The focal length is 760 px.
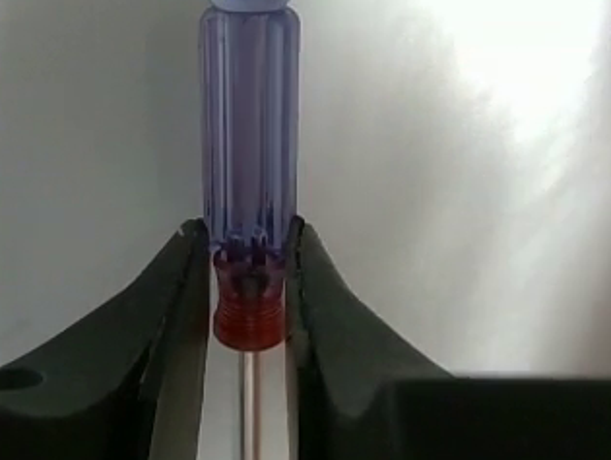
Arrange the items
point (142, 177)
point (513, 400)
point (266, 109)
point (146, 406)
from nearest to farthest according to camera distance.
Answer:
point (513, 400) → point (146, 406) → point (266, 109) → point (142, 177)

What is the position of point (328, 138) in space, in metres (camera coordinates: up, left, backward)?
(0.019, -0.005, -0.157)

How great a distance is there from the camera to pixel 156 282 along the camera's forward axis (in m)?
0.110

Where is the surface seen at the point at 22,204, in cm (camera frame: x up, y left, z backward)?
(0.6, 6.2, -16.5)

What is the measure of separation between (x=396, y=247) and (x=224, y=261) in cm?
4.1

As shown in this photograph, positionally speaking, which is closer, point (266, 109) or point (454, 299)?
point (266, 109)

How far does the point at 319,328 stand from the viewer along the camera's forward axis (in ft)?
0.307

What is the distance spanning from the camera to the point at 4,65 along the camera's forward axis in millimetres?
154

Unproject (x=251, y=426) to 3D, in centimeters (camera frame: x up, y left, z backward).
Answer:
(-4.5, 1.3, -18.1)

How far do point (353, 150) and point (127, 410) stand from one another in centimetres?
10.1

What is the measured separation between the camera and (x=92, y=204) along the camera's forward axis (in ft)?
0.538

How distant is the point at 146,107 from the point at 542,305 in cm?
9.5

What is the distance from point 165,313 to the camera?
0.098 m

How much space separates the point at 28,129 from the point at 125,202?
2.6cm

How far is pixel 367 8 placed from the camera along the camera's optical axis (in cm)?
14.8

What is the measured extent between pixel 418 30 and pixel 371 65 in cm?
1.1

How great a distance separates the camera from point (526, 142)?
15.6cm

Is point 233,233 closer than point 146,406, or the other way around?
point 146,406

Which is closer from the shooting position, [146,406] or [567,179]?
[146,406]

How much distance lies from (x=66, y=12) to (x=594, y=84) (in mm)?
108

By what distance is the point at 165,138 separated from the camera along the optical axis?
0.519 ft

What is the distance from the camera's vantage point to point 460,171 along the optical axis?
15.8 cm

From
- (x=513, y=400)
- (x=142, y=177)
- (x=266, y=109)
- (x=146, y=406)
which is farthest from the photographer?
(x=142, y=177)
